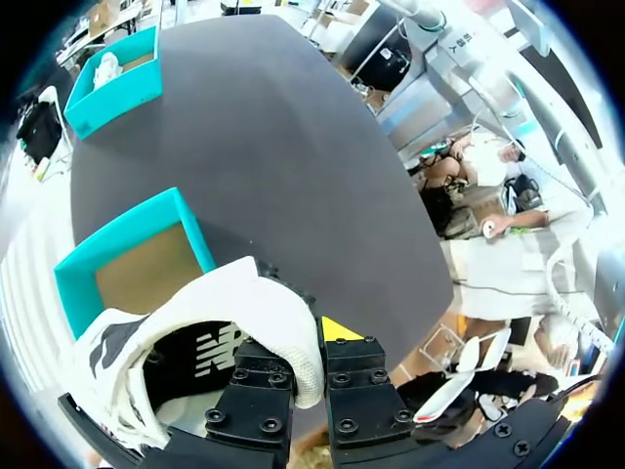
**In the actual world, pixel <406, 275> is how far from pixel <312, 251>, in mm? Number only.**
298

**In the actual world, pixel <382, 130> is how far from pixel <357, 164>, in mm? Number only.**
223

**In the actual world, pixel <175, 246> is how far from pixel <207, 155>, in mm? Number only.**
214

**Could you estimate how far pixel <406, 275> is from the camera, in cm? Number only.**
54.6

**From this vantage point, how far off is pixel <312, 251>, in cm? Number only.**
45.3

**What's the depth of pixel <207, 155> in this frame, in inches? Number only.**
15.7

